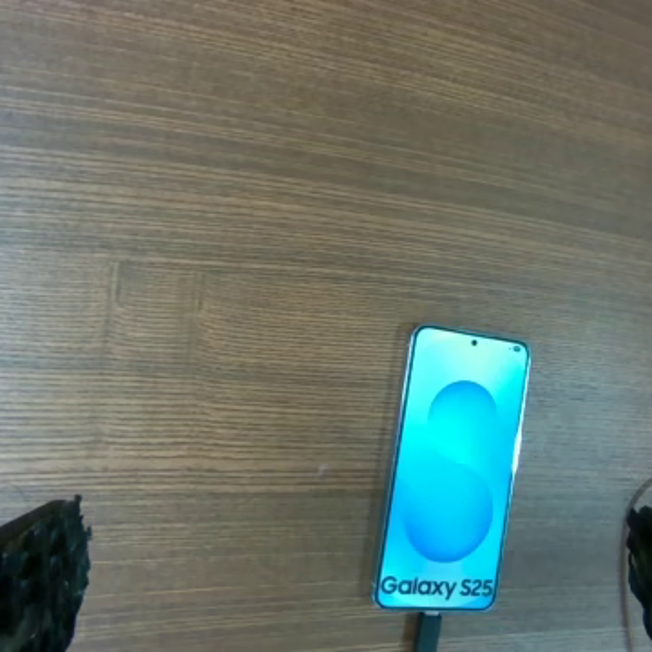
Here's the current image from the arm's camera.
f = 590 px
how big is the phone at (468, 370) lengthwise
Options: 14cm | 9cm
14cm
